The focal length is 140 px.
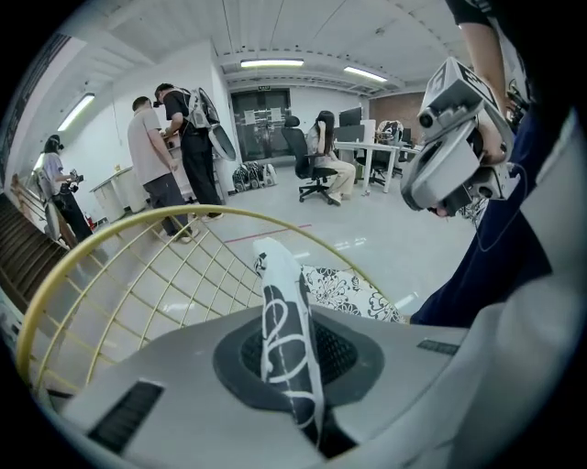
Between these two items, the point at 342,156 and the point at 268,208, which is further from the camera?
the point at 342,156

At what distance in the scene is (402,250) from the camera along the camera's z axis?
942 millimetres

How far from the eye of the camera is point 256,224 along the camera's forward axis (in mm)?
1414

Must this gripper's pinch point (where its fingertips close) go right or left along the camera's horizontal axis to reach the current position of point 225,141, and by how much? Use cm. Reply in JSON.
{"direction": "left", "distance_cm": 64.7}

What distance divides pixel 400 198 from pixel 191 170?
271.1cm

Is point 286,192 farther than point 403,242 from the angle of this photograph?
Yes

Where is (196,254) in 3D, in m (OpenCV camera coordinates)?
(-0.866, 0.200, 1.103)

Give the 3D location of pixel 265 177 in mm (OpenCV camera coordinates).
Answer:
(-492, -1024, 2434)

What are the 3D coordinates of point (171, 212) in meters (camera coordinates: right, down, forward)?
(-0.176, -0.030, 0.164)

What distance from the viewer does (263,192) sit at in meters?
2.235

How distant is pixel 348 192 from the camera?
5.455 ft

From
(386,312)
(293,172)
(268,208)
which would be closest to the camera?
(386,312)

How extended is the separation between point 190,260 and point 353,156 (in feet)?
10.068

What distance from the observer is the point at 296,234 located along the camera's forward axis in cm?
122.5

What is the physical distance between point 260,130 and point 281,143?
79.7 cm

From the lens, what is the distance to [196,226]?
1496mm

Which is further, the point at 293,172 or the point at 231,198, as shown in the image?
the point at 293,172

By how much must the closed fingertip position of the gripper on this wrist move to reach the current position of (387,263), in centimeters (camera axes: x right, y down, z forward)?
(67.8, 17.1, 75.7)

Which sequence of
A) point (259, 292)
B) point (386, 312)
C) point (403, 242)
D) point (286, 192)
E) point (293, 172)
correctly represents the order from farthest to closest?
point (293, 172) > point (286, 192) > point (403, 242) > point (259, 292) > point (386, 312)

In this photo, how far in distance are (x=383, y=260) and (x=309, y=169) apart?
123.1cm

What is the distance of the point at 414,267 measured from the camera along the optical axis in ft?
2.609

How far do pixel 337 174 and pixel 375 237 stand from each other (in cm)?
83.8

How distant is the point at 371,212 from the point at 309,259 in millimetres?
1011

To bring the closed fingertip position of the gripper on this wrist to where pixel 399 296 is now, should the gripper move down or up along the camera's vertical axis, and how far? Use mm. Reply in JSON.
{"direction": "down", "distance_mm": 327}

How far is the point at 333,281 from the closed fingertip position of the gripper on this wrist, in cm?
21.8

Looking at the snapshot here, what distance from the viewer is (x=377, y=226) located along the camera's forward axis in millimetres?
1228

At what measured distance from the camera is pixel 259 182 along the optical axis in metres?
2.423
